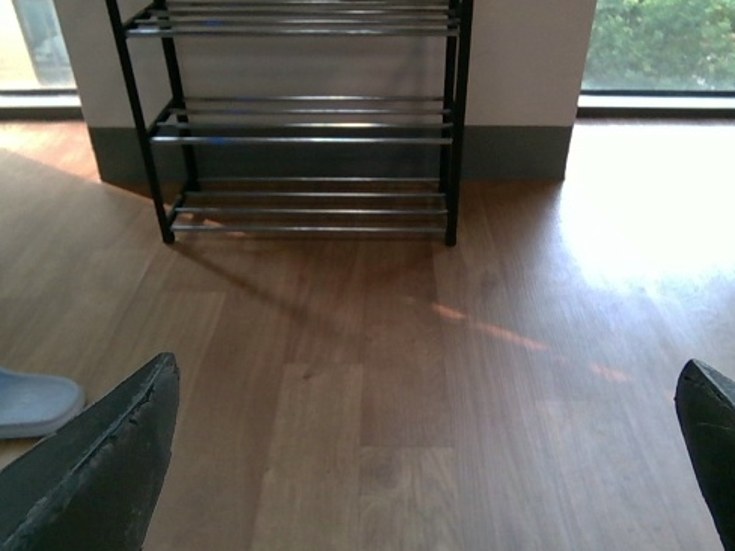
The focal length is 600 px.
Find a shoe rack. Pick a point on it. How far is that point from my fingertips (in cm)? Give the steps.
Where the fingertips would meet: pixel (426, 375), depth ≈ 10.0 cm
Shoe rack: pixel (344, 202), depth ≈ 116.8 cm
Ahead = object depth - fingertip depth = 116.8 - 10.0 = 106.8 cm
Right of the fingertips ≈ -7.7 cm
Down from the fingertips ≈ -9.7 cm
Straight-line distance = sqrt(ahead^2 + right^2 + down^2) = sqrt(106.8^2 + (-7.7)^2 + (-9.7)^2) = 107.5 cm
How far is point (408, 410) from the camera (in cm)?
72.8
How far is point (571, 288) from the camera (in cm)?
92.7
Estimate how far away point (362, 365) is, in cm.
79.1
